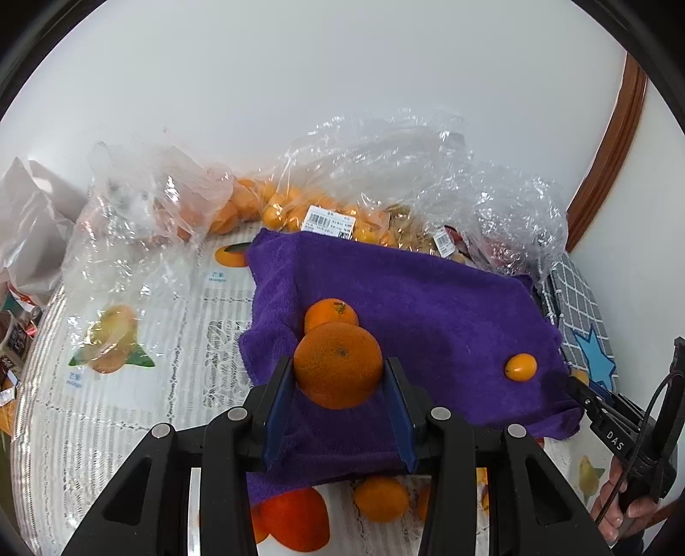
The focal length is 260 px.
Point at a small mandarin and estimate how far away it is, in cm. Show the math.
Position in the image: (331, 312)
Edges: (304, 319), (354, 310)
Apparent size = √((354 - 304)² + (319 - 310)²) = 51 px
Actual size ≈ 3.8 cm
Distance = focal length × actual size / apparent size = 260 × 3.8 / 51 = 19.4 cm
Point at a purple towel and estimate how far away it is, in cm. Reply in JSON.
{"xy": [428, 308], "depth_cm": 27.7}
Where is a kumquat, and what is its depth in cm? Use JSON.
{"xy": [520, 367], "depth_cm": 22.1}
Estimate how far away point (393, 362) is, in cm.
10.8
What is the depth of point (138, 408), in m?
0.135
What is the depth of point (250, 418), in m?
0.075
